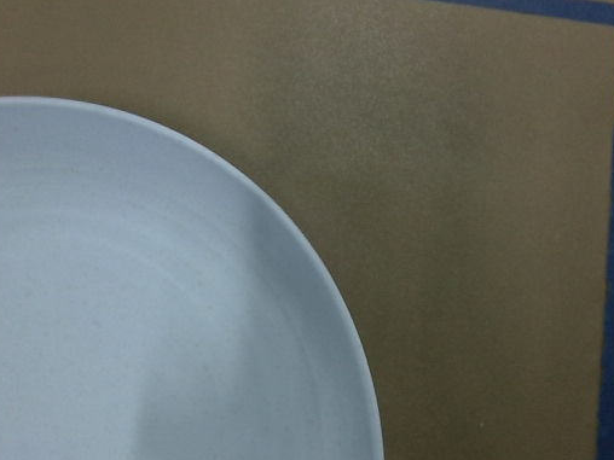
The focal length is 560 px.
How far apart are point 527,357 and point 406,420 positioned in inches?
1.83

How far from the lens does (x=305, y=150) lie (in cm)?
20.6

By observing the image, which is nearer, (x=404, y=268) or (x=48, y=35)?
(x=404, y=268)

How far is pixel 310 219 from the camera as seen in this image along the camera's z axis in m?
0.20

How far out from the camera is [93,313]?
188 millimetres

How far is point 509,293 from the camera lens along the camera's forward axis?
193 millimetres

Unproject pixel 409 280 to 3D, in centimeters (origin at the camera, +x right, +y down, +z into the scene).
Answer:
(3.6, 1.8, 19.4)

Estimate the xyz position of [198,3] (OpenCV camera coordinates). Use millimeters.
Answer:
(-42, -88, 220)

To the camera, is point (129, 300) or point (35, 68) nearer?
point (129, 300)

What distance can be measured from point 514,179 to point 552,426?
0.09 metres

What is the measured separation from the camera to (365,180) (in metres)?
0.20

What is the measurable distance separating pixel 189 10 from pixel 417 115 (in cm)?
9.7

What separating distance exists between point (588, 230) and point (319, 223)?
9.6 cm

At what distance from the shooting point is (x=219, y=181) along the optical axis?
6.92 inches

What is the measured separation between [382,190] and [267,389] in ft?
0.26

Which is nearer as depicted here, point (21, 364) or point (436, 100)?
point (21, 364)

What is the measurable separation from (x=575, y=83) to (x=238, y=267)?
144mm

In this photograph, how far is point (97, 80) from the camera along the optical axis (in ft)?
0.70

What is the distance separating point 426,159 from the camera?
0.20m

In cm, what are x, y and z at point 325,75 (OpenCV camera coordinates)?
(0.7, -5.8, 21.3)

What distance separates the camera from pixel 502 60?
8.42 inches
